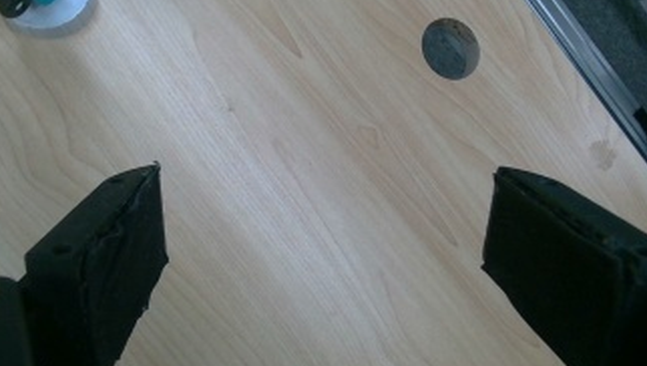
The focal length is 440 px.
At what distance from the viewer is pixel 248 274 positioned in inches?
11.33

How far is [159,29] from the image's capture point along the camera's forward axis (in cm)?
28.3

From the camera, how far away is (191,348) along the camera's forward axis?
0.27 metres

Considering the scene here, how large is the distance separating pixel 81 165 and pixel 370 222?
7.76 inches

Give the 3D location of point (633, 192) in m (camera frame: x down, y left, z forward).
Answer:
(0.007, -0.266, 0.398)

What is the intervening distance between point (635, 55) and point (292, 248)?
4.552 feet

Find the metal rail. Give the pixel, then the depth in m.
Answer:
[565,33], 1.201 m

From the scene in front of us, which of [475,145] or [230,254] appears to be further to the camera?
[475,145]

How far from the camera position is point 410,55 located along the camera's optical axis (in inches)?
13.39

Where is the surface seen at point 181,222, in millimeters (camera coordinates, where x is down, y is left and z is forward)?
(25, 92, 277)

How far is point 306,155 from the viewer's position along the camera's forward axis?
1.006 feet

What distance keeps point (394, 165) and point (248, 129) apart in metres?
0.11

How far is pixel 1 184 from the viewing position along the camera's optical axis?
24.7 cm

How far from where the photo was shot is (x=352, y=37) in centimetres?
32.6

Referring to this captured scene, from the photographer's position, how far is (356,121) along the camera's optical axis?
1.054 ft

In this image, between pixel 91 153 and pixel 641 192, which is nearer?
pixel 91 153

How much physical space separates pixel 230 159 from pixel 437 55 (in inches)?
7.31

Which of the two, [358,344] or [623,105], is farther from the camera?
[623,105]
